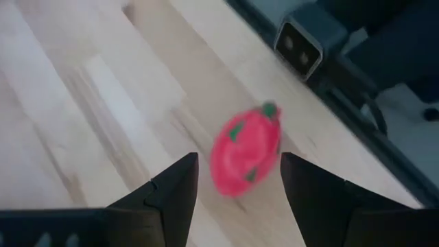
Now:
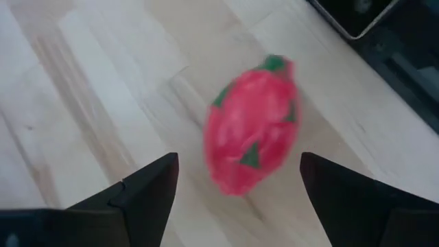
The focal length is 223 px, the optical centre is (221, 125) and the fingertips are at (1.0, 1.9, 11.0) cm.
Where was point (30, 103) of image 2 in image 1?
[62, 126]
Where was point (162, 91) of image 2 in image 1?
[167, 116]
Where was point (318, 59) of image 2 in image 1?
[283, 93]
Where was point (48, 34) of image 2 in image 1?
[75, 71]
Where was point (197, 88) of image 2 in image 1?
[194, 114]
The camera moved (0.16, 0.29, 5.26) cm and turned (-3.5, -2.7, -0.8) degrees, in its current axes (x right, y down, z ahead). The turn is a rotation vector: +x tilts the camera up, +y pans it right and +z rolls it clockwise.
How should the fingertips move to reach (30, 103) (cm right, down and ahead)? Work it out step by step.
In image 1: (62, 126)
Lens distortion: small
With the camera's turn undone = (62, 126) rotated by (3.5, 2.7, 0.8) degrees = (77, 110)
Shift in x = 77 − 30 = 47 px
Pixels from centre = 77 − 221 = -144 px
Depth = (focal length × move right − pixels from centre × move ahead) ÷ shift = (223 × 0.16 − (-144) × 5.26) ÷ 47 = (35.68 − (-757.44)) ÷ 47 = 793.12 ÷ 47 = 16.9 cm
Right of the camera ≈ -14.7 cm
Down from the camera ≈ -1.6 cm
Offset = (right, down, depth) − fingertips = (-14.7, -1.6, 16.9) − (1.0, 1.9, 11.0) = (-15.7, -3.5, 5.9) cm
If I closed now, would that point be between the fingertips? no
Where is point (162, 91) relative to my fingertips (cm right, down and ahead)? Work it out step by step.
In image 1: (167, 116)
Lens distortion: small
With the camera's turn undone = (167, 116) rotated by (3.5, 2.7, 0.8) degrees = (178, 102)
Shift in x = 178 − 162 = 16 px
Pixels from centre = 178 − 221 = -43 px
Depth = (focal length × move right − pixels from centre × move ahead) ÷ shift = (223 × 0.16 − (-43) × 5.26) ÷ 16 = (35.68 − (-226.18)) ÷ 16 = 261.86 ÷ 16 = 16.4 cm
Right of the camera = (x − centre x) × depth ÷ focal length = (162 − 221) × 16.4 ÷ 223 = -4.3 cm
Down from the camera = (y − centre y) × depth ÷ focal length = (91 − 125) × 16.4 ÷ 223 = -2.5 cm
Offset = (right, down, depth) − fingertips = (-4.3, -2.5, 16.4) − (1.0, 1.9, 11.0) = (-5.3, -4.4, 5.4) cm
If I closed now, would that point be between the fingertips? no
